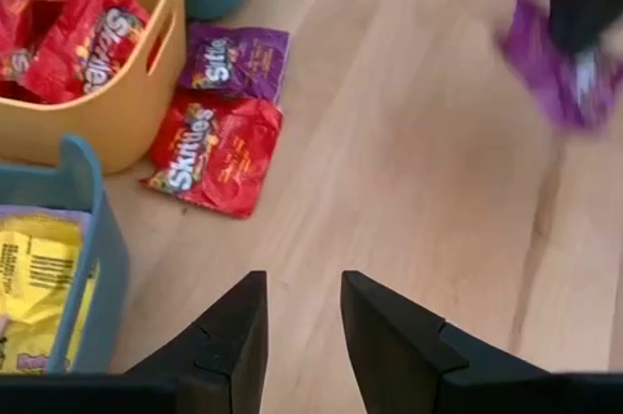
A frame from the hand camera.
Locate a red packet and estimate the distance from the camera (millimetres).
Answer: (x=209, y=152), 250 mm
